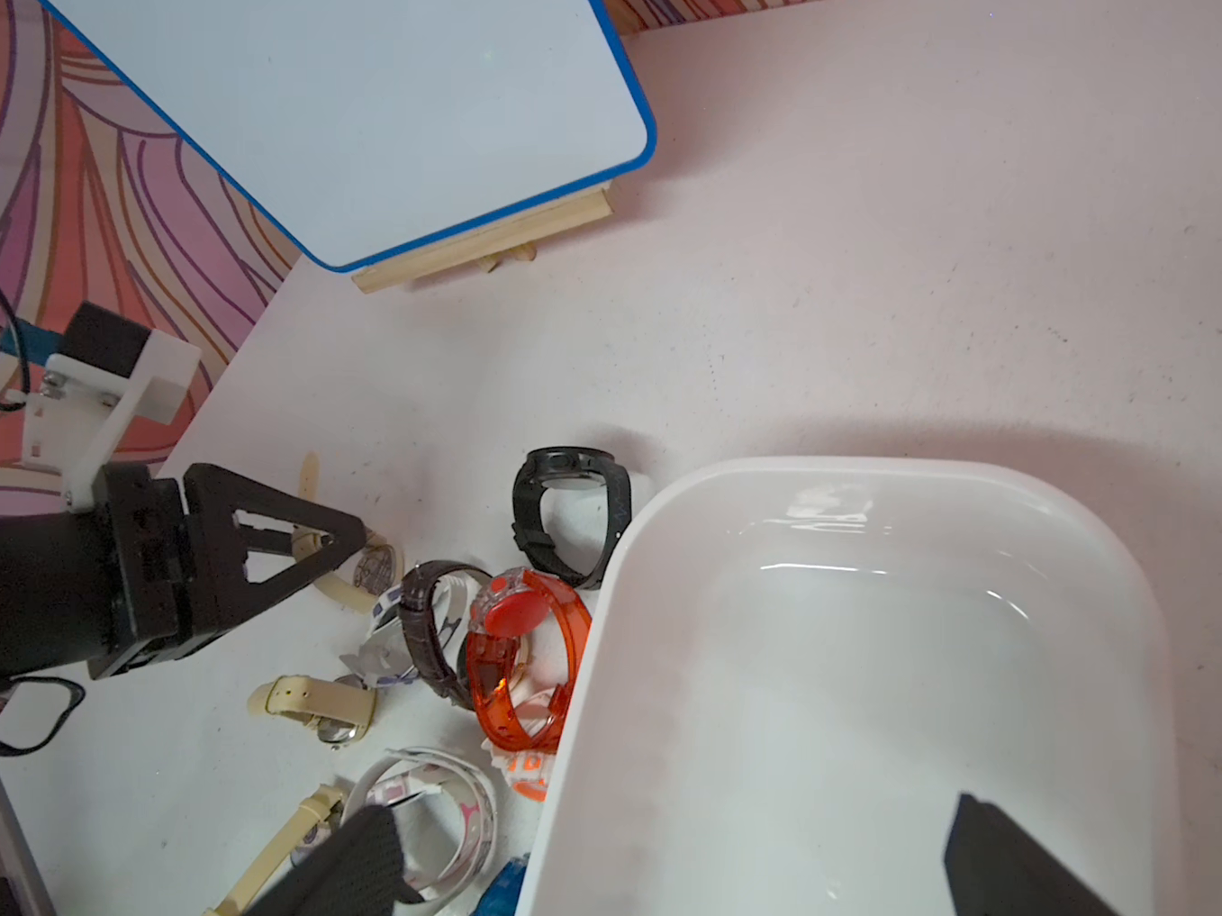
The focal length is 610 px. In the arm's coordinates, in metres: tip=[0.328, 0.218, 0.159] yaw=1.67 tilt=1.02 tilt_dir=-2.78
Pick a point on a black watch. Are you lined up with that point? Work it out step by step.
Black watch: pixel (563, 465)
Where the gripper would land, going straight down: (844, 849)
Offset right in the image ≈ -0.110 m
Offset up in the image ≈ 0.150 m
Image right, in the arm's axes = (cos(yaw), sin(yaw)) = (cos(1.67), sin(1.67)) = (-0.099, 0.995)
Image up, in the arm's axes = (-sin(yaw), cos(yaw)) = (-0.995, -0.099)
Move = offset right × image right + offset up × image up = -0.110 × (-0.099, 0.995) + 0.150 × (-0.995, -0.099) = (-0.138, -0.124) m
Target = tip + move = (0.328, 0.218) + (-0.138, -0.124) = (0.190, 0.094) m
Length of the move = √((-0.138)² + (-0.124)²) = 0.186 m
Lined up (within 0.02 m)? 0.186 ≥ 0.02, so no
